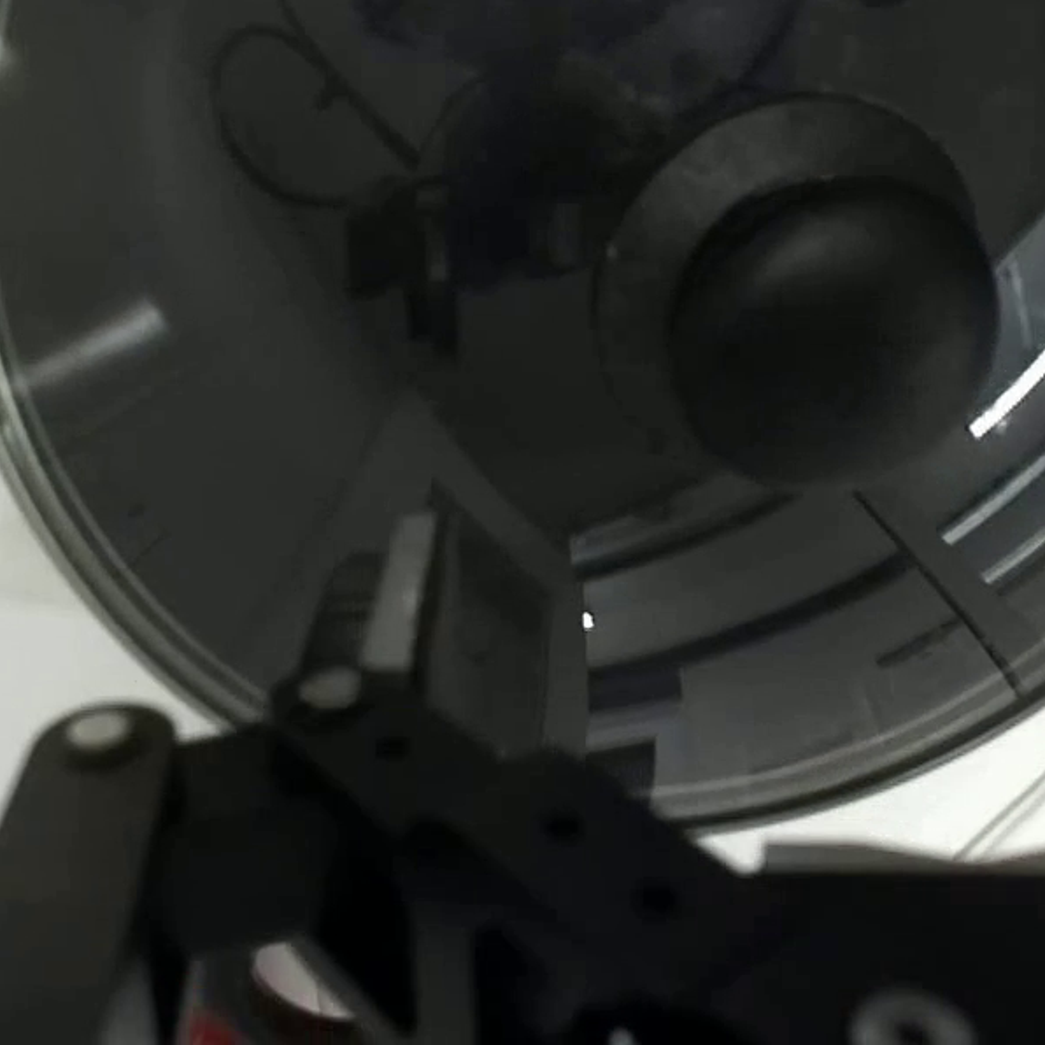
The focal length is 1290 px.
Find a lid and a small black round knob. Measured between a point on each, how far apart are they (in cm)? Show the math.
Lid: at (483, 56), depth ≈ 29.4 cm
Small black round knob: at (833, 305), depth ≈ 17.8 cm
Offset across the image ≈ 8.7 cm
Depth offset = 29.4 − 17.8 = 11.6 cm
Straight-line distance = √(offset across the image² + depth offset²) = √(8.7² + 11.6²) = 14.5 cm
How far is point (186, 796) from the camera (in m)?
0.105
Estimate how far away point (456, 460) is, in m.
0.330
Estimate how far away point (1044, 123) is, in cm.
30.0
